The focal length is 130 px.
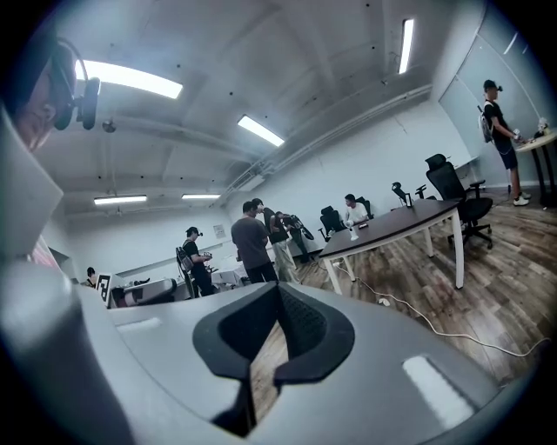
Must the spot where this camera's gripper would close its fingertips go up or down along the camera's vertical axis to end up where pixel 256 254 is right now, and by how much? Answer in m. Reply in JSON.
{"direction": "down", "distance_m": 0.444}

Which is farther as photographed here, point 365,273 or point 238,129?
point 238,129

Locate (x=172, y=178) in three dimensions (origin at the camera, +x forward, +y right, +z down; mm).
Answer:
(3036, -2966, -1090)

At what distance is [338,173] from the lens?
3315 millimetres

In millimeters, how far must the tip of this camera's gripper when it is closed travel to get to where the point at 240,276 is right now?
2153

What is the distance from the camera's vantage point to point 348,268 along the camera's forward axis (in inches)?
66.00

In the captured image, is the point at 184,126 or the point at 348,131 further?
the point at 348,131

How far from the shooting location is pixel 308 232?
11.308ft

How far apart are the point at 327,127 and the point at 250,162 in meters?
2.493

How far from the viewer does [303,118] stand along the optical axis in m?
3.205

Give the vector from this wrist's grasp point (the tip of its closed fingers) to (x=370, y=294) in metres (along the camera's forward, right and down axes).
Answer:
(1.099, 1.058, 0.830)

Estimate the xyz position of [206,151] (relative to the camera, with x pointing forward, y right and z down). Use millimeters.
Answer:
(2677, -1681, -1542)

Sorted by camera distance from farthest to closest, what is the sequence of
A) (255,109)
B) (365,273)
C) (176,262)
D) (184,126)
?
(176,262) > (255,109) > (184,126) > (365,273)

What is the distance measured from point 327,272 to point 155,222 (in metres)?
4.986

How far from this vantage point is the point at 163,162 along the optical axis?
2411 mm

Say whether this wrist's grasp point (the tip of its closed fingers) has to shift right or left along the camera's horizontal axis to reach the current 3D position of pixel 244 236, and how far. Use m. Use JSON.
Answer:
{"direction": "left", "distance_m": 0.461}

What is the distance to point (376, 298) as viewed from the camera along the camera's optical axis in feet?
3.564

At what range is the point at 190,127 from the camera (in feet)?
6.952

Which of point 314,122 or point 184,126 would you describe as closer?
point 184,126

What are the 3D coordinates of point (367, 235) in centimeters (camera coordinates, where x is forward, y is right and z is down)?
(100.4, 76.7, 16.0)

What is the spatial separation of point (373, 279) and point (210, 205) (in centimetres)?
556.0

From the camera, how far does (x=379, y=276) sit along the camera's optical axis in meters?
1.417

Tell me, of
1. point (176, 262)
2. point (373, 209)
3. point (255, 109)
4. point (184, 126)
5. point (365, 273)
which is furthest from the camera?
point (176, 262)

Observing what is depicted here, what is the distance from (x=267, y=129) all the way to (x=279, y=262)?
7.929ft

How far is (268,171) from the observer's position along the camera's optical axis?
3.876 m

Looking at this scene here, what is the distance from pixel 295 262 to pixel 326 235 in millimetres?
1187

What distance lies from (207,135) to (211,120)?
33.2 cm
